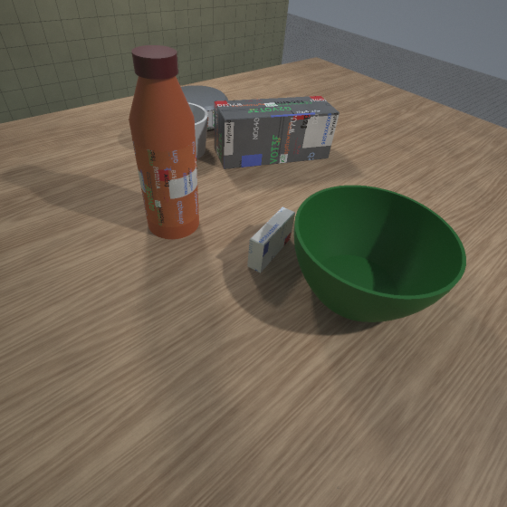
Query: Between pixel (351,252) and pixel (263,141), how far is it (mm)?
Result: 174 mm
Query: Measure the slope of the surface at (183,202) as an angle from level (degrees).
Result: 90°
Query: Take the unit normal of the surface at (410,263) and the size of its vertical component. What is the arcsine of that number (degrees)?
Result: 28°
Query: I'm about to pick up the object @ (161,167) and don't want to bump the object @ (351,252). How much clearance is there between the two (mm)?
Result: 95 mm
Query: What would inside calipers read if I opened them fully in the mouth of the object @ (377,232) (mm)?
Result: 119 mm
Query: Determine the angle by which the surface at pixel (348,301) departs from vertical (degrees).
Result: 14°
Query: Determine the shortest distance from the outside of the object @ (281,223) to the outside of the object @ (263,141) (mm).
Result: 125 mm
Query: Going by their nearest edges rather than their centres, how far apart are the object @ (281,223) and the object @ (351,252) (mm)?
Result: 17 mm
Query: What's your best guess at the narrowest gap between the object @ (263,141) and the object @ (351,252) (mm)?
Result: 142 mm
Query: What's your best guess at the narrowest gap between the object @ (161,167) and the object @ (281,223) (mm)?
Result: 66 mm
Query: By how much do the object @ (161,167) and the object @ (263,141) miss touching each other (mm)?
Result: 87 mm
